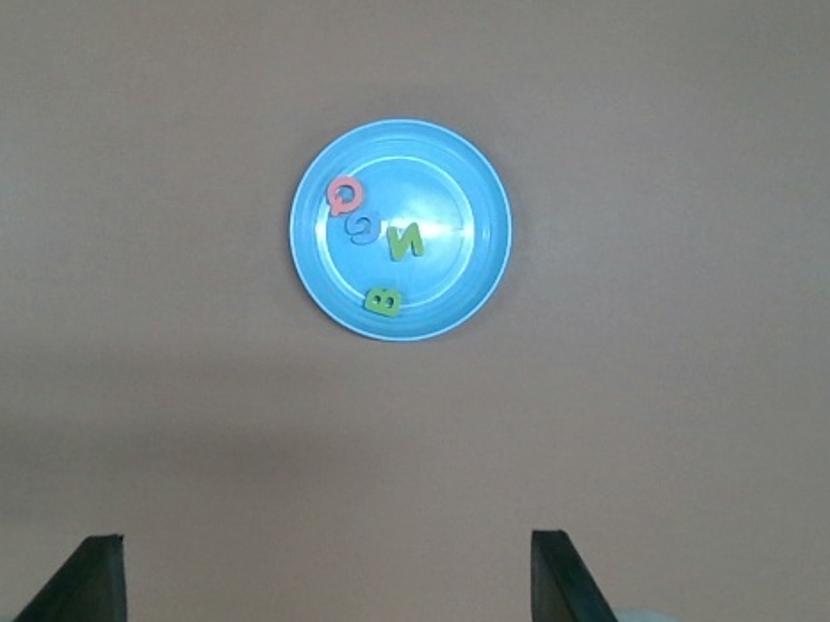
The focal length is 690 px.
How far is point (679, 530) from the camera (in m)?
0.643
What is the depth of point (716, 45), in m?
0.638
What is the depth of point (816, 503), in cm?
64.3
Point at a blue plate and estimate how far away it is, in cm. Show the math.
Pixel: (401, 211)
Edge pixels: (291, 229), (510, 229)
Size in pixels = 510 − 291 = 219 px
True size ≈ 19.7 cm
Depth = focal length × true size / size in pixels = 690 × 19.7 / 219 = 62.1 cm
